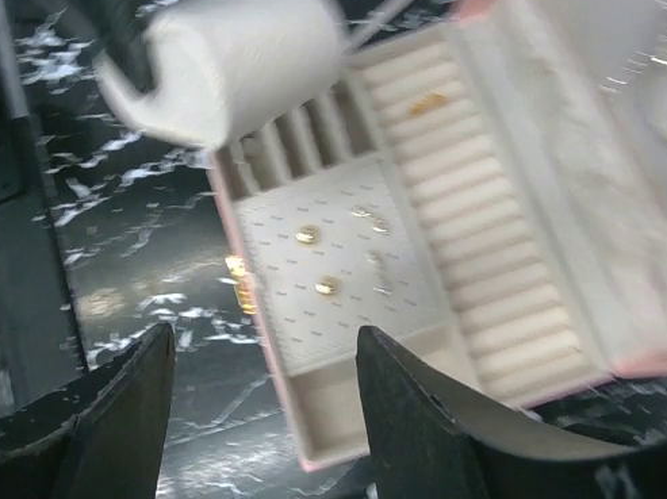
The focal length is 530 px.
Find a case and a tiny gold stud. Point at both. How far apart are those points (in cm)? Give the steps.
Case: at (456, 200), depth ~ 31.4 cm
Tiny gold stud: at (309, 234), depth ~ 31.7 cm
Offset in the image plane ~ 9.0 cm
Depth offset = 31.7 - 31.4 = 0.3 cm
Total distance = sqrt(offset in the image plane**2 + depth offset**2) = sqrt(9.0**2 + 0.3**2) = 9.0 cm
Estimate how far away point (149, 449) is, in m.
0.12
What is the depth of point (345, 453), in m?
0.29
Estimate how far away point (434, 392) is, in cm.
9.3
